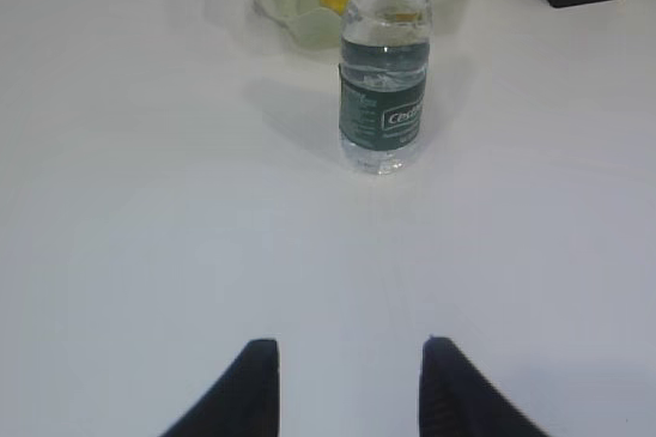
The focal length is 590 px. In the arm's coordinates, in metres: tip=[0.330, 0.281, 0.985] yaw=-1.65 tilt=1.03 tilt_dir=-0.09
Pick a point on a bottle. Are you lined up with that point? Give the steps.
Bottle: at (388, 14)
Spot straight below the gripper: below the image
Error right in the image ≈ 0.026 m
Error up in the image ≈ 0.265 m
Image right, in the arm's axes = (cos(yaw), sin(yaw)) = (cos(-1.65), sin(-1.65)) = (-0.079, -0.997)
Image up, in the arm's axes = (-sin(yaw), cos(yaw)) = (0.997, -0.079)
Move = error right × image right + error up × image up = 0.026 × (-0.079, -0.997) + 0.265 × (0.997, -0.079) = (0.262, -0.047) m
Goal = tip + move = (0.330, 0.281) + (0.262, -0.047) = (0.592, 0.234) m
Distance to move = √(0.262² + (-0.047)²) = 0.266 m
Lined up (within 0.02 m)? 0.266 ≥ 0.02, so no
